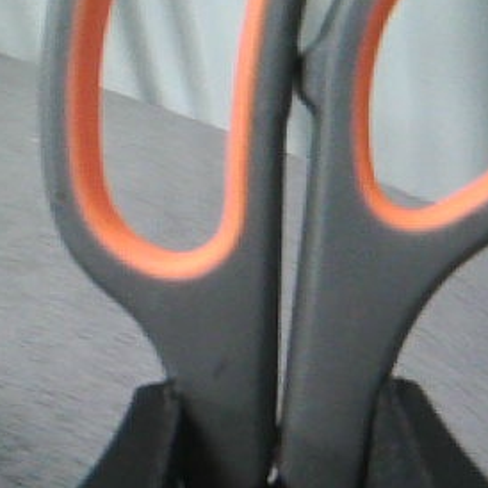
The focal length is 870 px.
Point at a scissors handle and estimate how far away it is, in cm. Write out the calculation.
Pixel: (203, 303)
Edge pixels: (43, 152), (280, 178)
Apparent span = sqrt((280 - 43)**2 + (178 - 152)**2) = 238 px
Actual span ~ 2.8 cm
Depth = focal length * actual span / apparent span = 870 * 2.8 / 238 = 10.2 cm
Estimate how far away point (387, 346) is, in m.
0.102
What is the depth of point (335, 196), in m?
0.100
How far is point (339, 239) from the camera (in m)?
0.101
